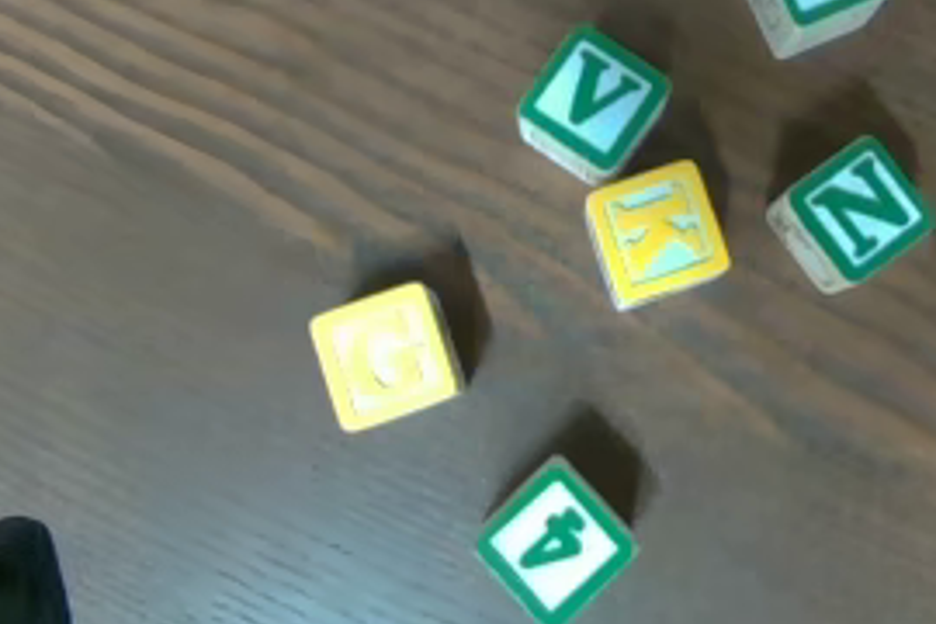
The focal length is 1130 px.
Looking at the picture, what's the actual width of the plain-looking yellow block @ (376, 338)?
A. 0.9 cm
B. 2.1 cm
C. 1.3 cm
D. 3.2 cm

D.

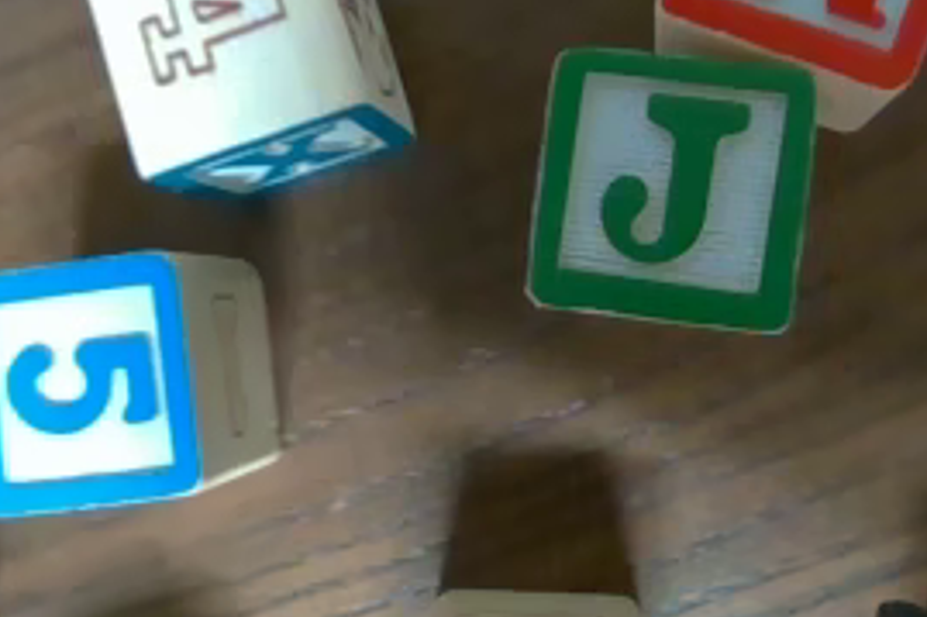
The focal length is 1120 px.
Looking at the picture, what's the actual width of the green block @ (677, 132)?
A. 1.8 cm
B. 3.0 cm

B.

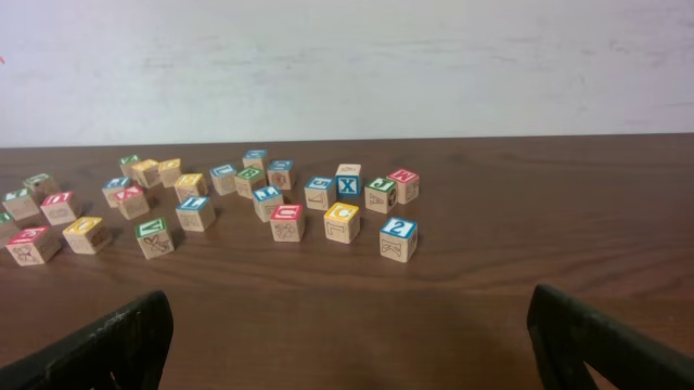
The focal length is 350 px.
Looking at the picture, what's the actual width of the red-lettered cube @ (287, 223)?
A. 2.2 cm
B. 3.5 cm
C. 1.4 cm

B.

